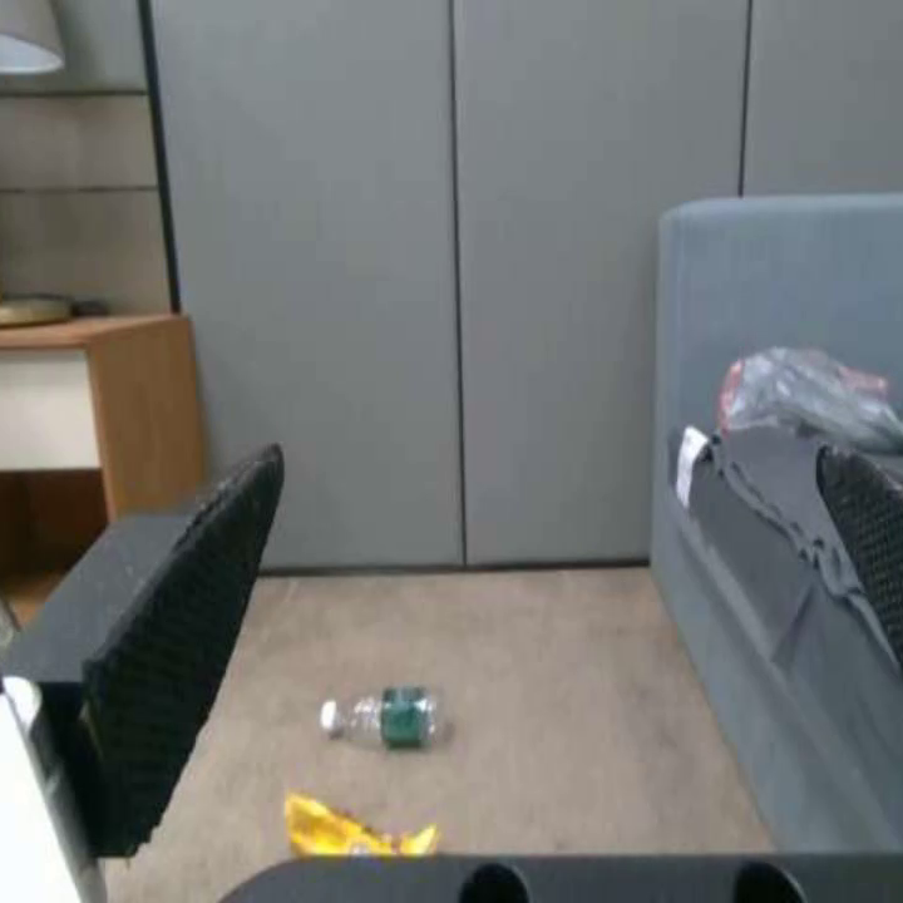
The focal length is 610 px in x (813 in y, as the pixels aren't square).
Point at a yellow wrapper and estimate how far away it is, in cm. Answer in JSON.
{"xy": [319, 832], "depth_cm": 70.7}
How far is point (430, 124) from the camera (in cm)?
112.3
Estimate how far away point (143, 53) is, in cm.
109.9
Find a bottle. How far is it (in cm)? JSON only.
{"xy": [398, 719], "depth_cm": 85.6}
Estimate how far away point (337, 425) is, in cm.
125.2
